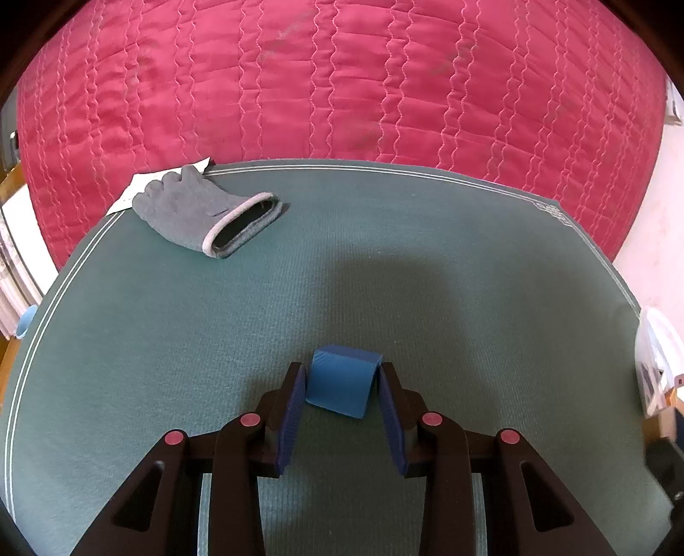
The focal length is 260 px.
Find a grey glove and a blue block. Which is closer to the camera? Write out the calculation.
Grey glove: at (186, 209), depth: about 20.4 cm
Blue block: at (340, 377), depth: about 11.8 cm
Comparison: 11.8 < 20.4
Closer to the camera: blue block
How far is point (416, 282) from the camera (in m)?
0.185
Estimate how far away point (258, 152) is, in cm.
32.8
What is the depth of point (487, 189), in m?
0.342
